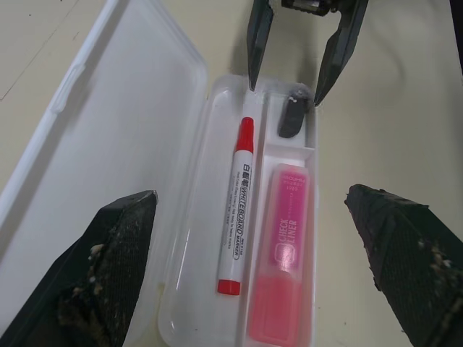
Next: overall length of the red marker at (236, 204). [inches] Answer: Around 5.0 in.
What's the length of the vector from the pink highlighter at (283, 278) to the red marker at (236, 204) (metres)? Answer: Around 0.053 m.
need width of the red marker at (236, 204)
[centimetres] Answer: Around 1.4 cm.
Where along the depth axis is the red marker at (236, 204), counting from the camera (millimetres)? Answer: Around 186 mm.
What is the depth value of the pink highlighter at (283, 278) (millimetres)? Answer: Around 167 mm.
